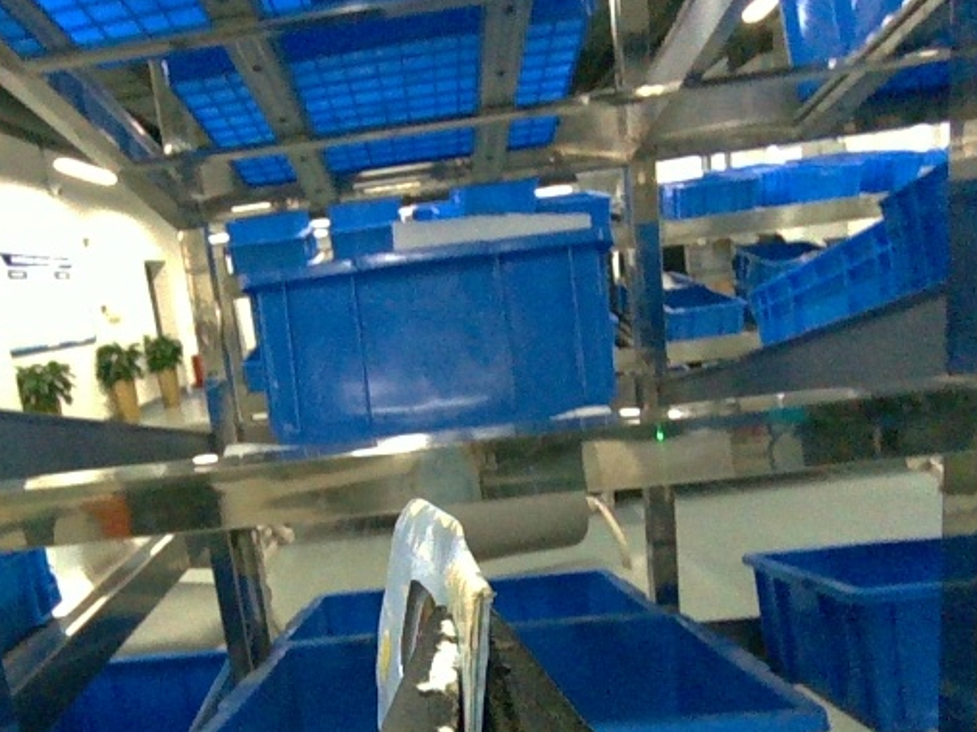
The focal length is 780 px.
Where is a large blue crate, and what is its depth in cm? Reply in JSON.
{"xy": [463, 336], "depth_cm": 72.5}
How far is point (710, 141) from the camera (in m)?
1.059
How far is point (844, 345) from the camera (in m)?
0.592
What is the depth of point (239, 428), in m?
1.118
